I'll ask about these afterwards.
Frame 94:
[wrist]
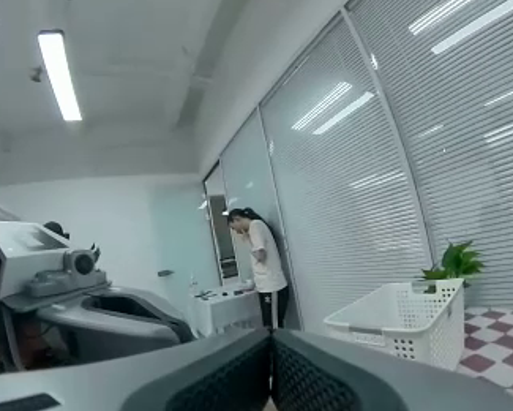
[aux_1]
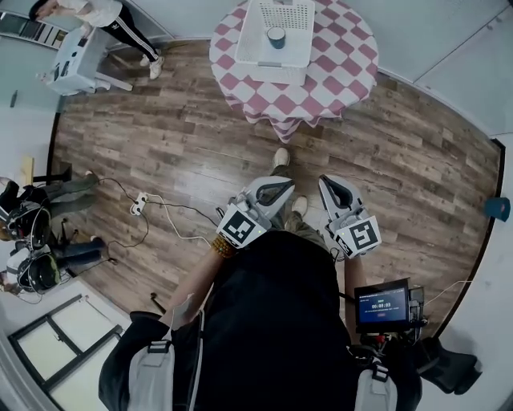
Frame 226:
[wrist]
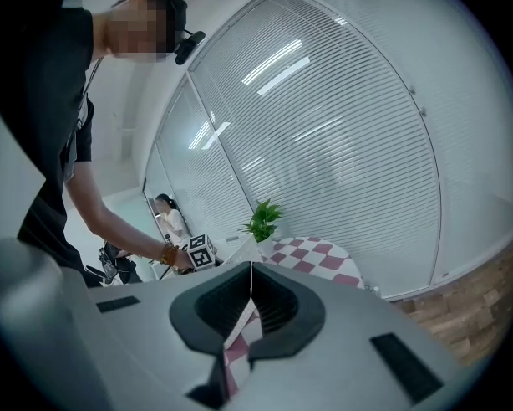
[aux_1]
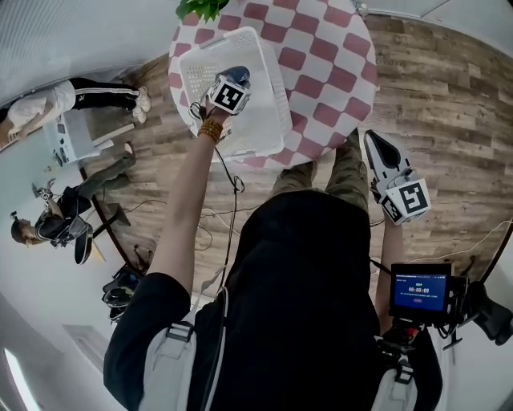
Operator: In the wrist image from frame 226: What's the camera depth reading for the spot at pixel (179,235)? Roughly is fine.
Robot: 1.5 metres
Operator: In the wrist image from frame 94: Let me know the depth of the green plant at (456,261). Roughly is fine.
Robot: 0.7 metres
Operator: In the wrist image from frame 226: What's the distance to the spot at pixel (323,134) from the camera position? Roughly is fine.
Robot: 0.5 metres
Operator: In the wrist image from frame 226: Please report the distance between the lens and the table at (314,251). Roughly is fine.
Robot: 0.5 metres
